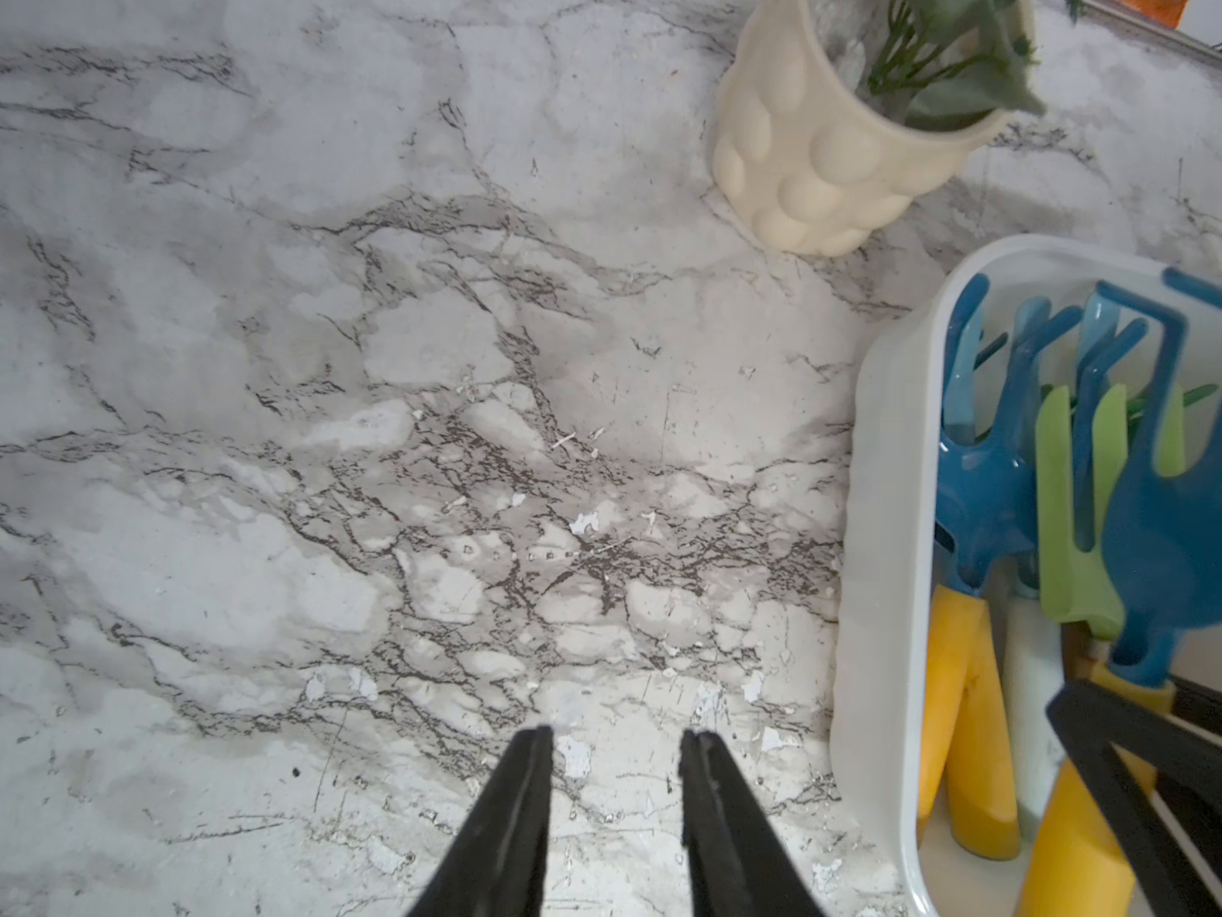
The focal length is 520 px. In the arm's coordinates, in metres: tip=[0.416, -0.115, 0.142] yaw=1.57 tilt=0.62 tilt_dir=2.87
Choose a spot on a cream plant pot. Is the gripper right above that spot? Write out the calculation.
Cream plant pot: at (821, 168)
Spot straight below the gripper: (557, 628)
Offset right in the image ≈ 0.087 m
Offset up in the image ≈ 0.159 m
Image right, in the arm's axes = (cos(yaw), sin(yaw)) = (cos(1.57), sin(1.57)) = (0.001, 1.000)
Image up, in the arm's axes = (-sin(yaw), cos(yaw)) = (-1.000, 0.001)
Move = offset right × image right + offset up × image up = 0.087 × (0.001, 1.000) + 0.159 × (-1.000, 0.001) = (-0.159, 0.087) m
Target = tip + move = (0.416, -0.115) + (-0.159, 0.087) = (0.257, -0.028) m
Distance to move = √((-0.159)² + 0.087²) = 0.181 m
Lined up (within 0.02 m)? 0.181 ≥ 0.02, so no
